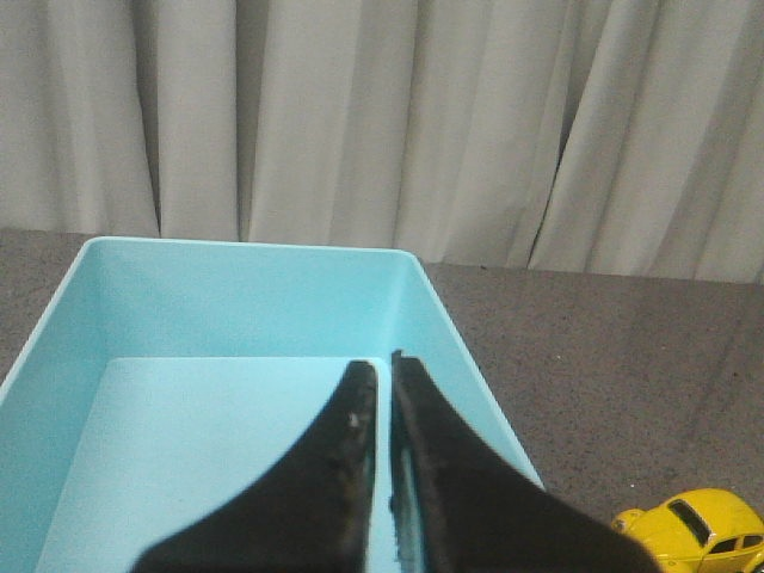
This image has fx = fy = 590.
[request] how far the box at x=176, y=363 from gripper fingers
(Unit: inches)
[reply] 14.5in.
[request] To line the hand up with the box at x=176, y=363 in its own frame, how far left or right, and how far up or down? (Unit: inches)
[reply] Left: 6.0in, down: 6.1in.
